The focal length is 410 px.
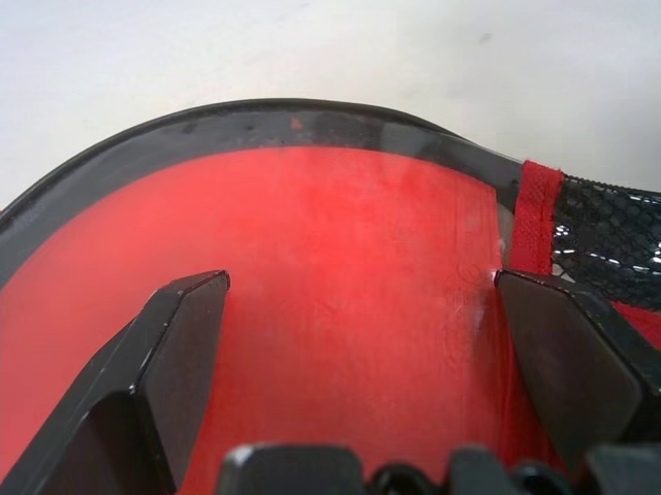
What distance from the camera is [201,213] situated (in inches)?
4.94

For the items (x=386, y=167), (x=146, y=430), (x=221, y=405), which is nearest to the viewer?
(x=146, y=430)

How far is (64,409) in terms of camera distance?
56 mm

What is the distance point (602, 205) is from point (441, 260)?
4.4 centimetres

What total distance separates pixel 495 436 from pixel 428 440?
1.5 centimetres

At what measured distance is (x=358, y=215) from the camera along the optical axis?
0.399 feet

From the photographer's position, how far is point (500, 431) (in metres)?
0.088

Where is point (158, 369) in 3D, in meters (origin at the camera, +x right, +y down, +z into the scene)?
(-0.026, 0.018, 0.063)

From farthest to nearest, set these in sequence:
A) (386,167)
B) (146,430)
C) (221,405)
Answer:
(386,167) → (221,405) → (146,430)

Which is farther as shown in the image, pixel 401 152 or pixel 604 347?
pixel 401 152

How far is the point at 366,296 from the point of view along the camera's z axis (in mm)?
107

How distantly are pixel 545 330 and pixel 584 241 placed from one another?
0.037m

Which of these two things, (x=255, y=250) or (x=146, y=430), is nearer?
(x=146, y=430)

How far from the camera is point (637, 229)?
0.102 metres

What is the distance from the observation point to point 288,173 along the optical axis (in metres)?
0.133

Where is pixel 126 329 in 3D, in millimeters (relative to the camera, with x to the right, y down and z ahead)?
(-34, 13, 69)

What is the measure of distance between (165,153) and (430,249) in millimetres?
94

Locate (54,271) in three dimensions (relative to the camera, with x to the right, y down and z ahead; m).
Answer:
(-0.077, 0.005, 0.114)

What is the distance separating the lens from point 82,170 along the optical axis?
0.448ft

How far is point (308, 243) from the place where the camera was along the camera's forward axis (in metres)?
0.117

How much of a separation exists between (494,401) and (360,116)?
10.1 cm

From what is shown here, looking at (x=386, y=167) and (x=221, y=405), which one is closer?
(x=221, y=405)
